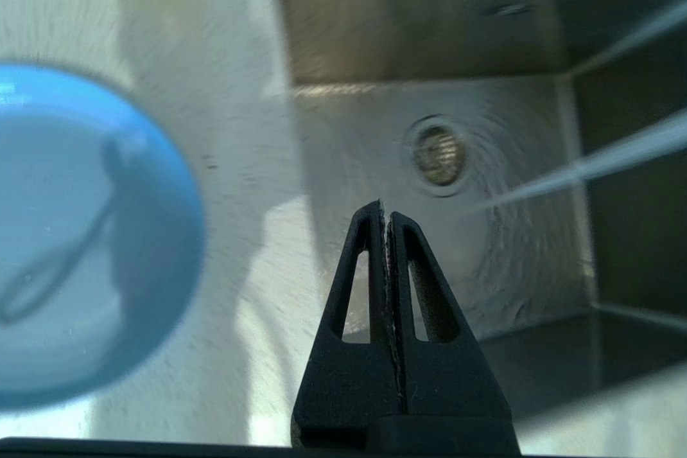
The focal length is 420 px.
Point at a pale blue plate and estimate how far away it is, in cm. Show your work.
Pixel: (51, 237)
Edges: (66, 74), (66, 400)
Size in pixels = 400 - 74 = 326 px
Physical size ≈ 19.9 cm
Distance = focal length · physical size / size in pixels = 420 · 19.9 / 326 = 25.6 cm
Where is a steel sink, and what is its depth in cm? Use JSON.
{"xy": [571, 257], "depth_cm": 66.7}
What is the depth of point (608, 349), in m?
0.518
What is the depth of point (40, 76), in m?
0.250
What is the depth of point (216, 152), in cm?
28.8
